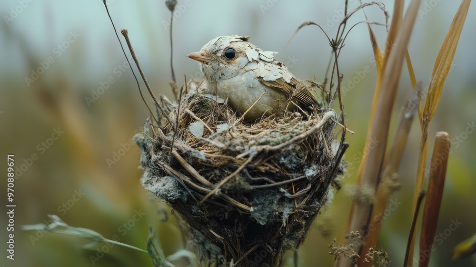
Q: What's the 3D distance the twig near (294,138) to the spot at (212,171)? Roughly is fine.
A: approximately 6 cm
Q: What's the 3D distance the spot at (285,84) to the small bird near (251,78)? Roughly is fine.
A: approximately 3 cm
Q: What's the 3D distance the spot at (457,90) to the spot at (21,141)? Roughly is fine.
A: approximately 44 cm
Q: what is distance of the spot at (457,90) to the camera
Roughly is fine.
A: approximately 41 cm
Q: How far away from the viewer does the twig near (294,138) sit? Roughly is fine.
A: approximately 26 cm
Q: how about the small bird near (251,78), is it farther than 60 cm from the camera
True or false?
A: false
